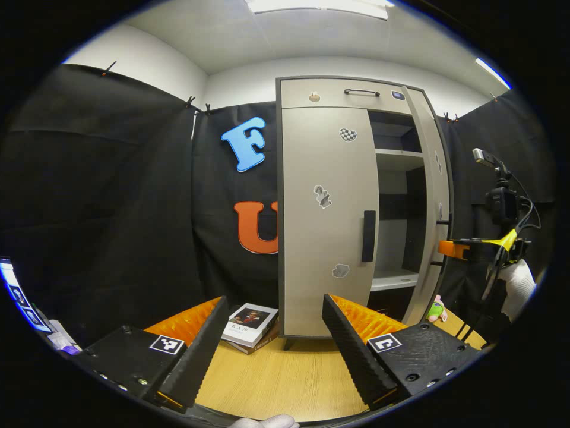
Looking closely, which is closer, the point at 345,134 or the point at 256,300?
the point at 345,134

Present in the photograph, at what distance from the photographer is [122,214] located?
0.53 meters

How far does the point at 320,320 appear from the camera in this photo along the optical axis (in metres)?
0.48

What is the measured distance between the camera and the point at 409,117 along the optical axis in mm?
427

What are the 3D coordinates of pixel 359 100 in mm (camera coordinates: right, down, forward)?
(219, -372, 428)

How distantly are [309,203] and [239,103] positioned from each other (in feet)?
3.81

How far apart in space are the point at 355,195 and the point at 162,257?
31.81 inches

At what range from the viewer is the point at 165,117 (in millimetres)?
676

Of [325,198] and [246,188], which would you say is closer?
[325,198]

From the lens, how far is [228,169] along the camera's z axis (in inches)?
37.64

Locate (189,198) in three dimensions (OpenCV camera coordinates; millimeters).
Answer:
(-488, -89, 880)

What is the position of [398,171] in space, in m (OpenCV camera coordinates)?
(0.473, -0.201, 0.675)

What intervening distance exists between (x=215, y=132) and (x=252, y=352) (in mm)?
1215

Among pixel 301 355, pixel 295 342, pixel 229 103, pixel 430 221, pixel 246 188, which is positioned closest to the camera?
pixel 430 221

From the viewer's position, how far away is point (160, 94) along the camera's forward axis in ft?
1.98

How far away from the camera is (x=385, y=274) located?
60.0cm

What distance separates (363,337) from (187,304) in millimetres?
1005

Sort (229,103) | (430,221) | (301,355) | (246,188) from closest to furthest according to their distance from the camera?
(430,221)
(301,355)
(246,188)
(229,103)

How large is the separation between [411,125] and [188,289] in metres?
1.26

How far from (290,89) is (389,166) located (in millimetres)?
448

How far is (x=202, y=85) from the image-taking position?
4.017 feet

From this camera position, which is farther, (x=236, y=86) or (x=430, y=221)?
(x=236, y=86)

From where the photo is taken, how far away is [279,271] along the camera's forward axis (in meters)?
0.48
